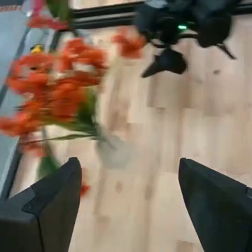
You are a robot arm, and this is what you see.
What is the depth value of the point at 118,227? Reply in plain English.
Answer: The depth of the point at 118,227 is 18.5 inches.
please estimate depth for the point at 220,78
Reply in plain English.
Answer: The z-distance from the camera to the point at 220,78 is 22.0 inches.
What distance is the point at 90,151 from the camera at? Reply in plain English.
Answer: The estimated depth of the point at 90,151 from the camera is 21.8 inches.
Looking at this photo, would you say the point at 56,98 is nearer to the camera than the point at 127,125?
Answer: Yes
